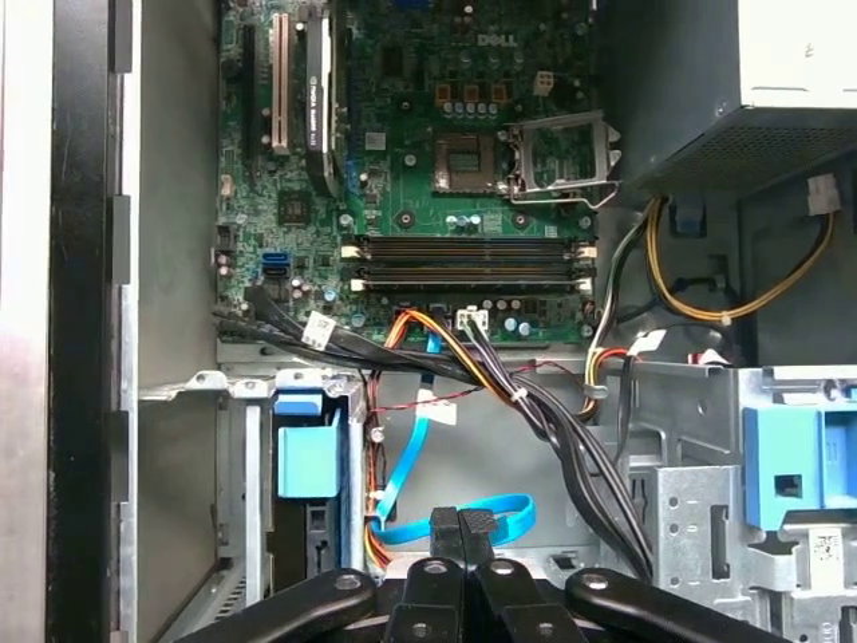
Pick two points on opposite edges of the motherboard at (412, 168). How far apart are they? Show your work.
Physical size: about 24.4 cm
Endpoints: (220, 162), (605, 174)
Apparent size = sqrt((605 - 220)^2 + (174 - 162)^2) = 385 px
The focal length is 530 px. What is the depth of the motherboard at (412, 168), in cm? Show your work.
Distance = focal length * physical size / apparent size = 530 * 24.4 / 385 = 33.6 cm
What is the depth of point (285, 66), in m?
0.332
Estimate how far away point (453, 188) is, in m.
0.345
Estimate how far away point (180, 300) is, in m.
0.281
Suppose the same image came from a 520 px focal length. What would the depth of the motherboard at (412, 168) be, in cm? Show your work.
Distance = focal length * physical size / apparent size = 520 * 24.4 / 385 = 33.0 cm
